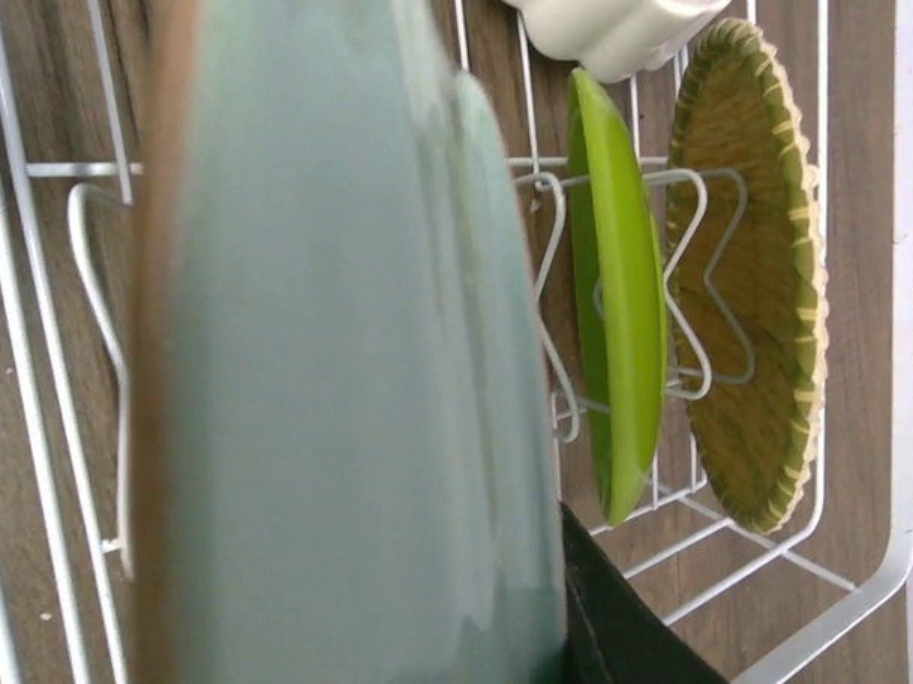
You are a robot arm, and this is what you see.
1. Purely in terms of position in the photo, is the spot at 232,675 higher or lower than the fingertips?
lower
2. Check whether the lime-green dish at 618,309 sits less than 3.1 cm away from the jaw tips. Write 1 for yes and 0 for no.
0
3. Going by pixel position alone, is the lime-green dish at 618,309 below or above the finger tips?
above
